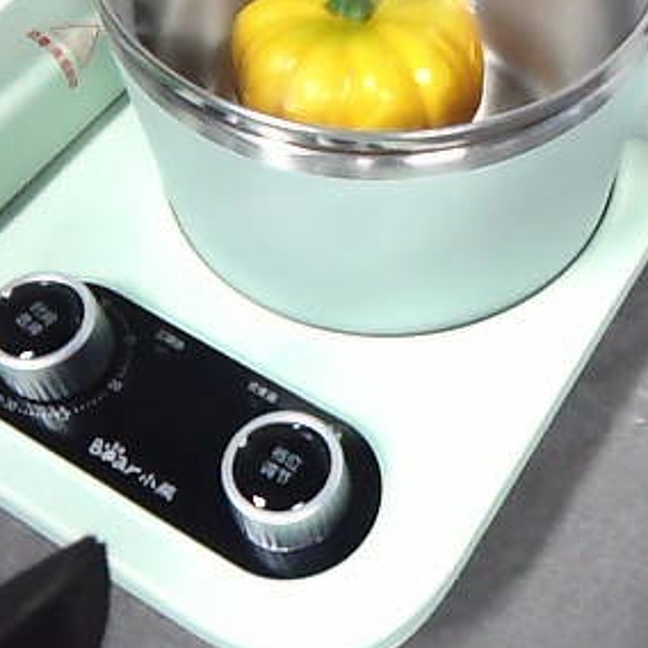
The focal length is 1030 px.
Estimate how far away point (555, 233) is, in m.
0.30
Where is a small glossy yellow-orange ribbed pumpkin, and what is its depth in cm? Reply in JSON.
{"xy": [359, 37], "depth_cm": 31.3}
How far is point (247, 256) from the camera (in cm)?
29.9
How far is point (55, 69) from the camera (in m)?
0.33
